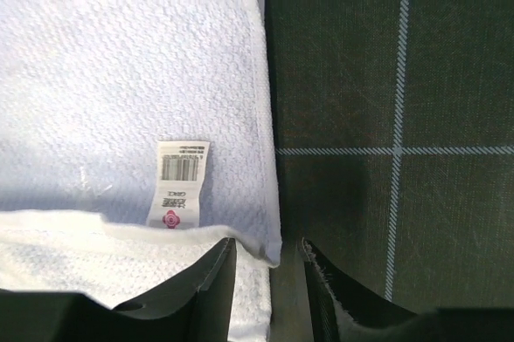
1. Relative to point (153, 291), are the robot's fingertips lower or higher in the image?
Higher.
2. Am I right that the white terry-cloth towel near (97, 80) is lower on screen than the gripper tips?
No.
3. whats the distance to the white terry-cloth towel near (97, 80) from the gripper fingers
0.128 m.
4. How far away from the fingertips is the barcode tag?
0.066 m.
